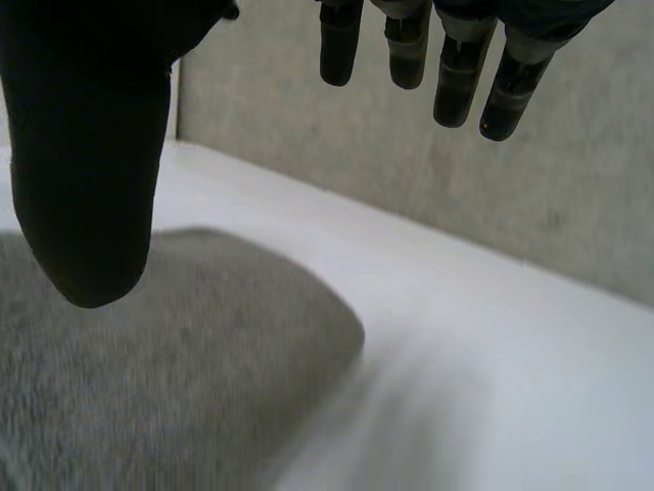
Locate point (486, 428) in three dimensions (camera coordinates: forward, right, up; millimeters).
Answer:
(294, 120, -137)

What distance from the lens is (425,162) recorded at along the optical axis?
2.102 ft

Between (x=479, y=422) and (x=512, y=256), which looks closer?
(x=479, y=422)

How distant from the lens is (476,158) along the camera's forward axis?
0.598 meters

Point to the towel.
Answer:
[154, 358]

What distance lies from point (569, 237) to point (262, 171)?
542 millimetres

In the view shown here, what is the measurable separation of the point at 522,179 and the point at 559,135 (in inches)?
2.84

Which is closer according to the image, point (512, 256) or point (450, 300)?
point (450, 300)

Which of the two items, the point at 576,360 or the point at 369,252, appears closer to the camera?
the point at 576,360

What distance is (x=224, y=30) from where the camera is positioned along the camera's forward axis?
79.1 cm

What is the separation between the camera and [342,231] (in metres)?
0.594

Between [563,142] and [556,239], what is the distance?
13.4 cm

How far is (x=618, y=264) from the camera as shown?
53.4 centimetres

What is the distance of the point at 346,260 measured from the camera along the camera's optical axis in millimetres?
511

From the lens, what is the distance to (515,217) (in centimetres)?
58.9

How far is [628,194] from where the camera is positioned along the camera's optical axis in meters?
0.510

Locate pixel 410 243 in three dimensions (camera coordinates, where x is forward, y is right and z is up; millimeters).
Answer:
(589, 127, -3)

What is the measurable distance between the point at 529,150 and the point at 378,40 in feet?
0.944
